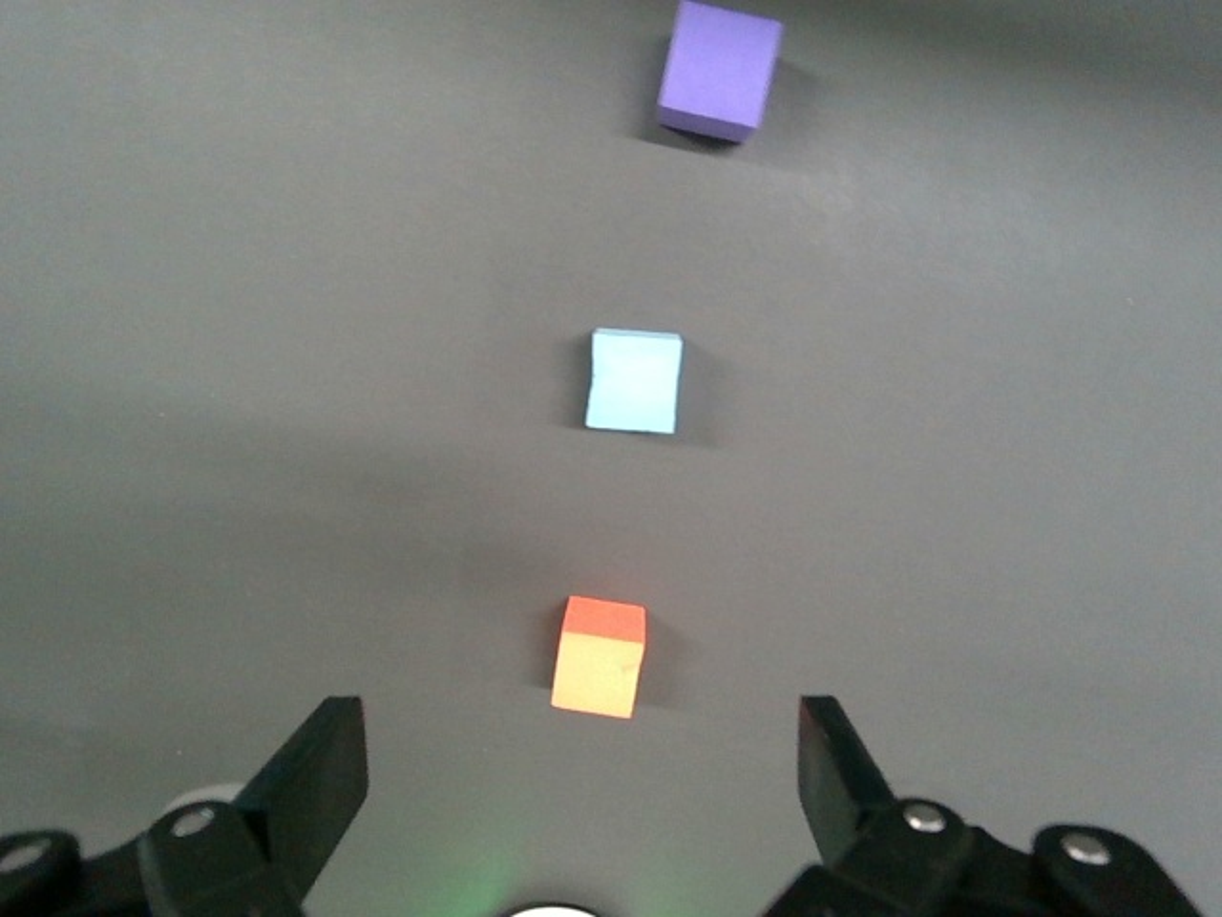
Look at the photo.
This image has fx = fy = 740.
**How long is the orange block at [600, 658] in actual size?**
It comes to about 82 millimeters.

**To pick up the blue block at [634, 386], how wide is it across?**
55 millimeters wide.

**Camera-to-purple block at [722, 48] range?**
It's roughly 440 millimeters from the lens.

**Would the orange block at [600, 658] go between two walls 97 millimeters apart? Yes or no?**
yes

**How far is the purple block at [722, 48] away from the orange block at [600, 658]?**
406 millimeters

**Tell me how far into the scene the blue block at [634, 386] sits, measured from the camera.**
That's 488 millimeters.

